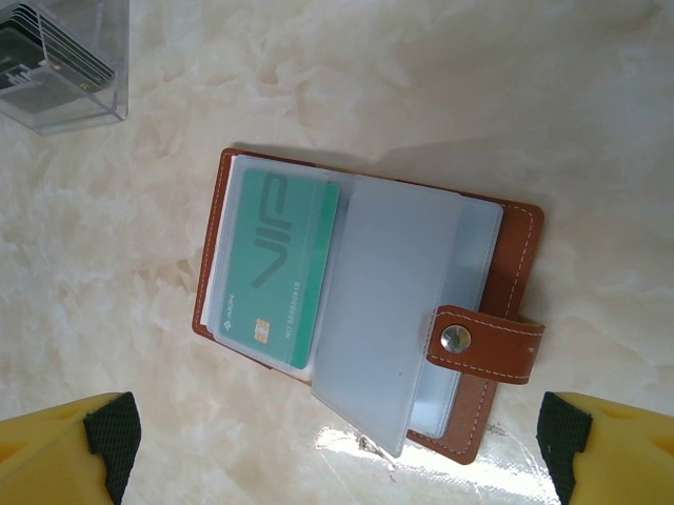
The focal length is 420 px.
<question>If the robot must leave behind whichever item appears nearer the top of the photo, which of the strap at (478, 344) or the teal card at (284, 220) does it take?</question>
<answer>the strap</answer>
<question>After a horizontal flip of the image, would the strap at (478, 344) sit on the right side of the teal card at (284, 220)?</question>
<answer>no</answer>
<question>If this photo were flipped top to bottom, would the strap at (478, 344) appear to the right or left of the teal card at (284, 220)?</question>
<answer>right</answer>
